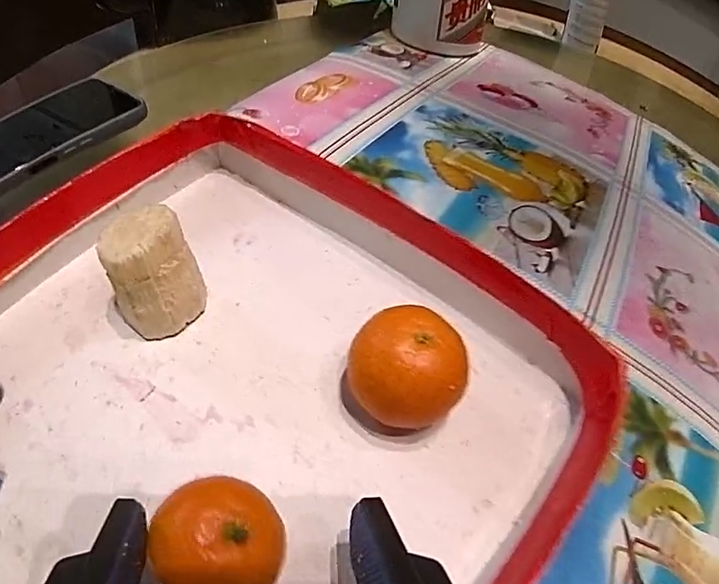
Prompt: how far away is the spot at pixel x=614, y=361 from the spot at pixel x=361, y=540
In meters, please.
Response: 0.105 m

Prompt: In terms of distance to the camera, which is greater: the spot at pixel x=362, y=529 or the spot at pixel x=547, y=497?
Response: The spot at pixel x=547, y=497

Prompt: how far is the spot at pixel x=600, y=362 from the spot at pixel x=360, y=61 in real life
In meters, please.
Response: 0.281 m

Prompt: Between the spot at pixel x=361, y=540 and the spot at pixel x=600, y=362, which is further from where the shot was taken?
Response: The spot at pixel x=600, y=362

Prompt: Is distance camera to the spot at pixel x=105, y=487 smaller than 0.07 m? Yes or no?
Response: No

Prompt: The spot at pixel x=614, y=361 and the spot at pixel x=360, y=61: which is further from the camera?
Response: The spot at pixel x=360, y=61

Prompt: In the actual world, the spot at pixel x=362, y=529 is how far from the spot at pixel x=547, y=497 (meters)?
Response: 0.071 m

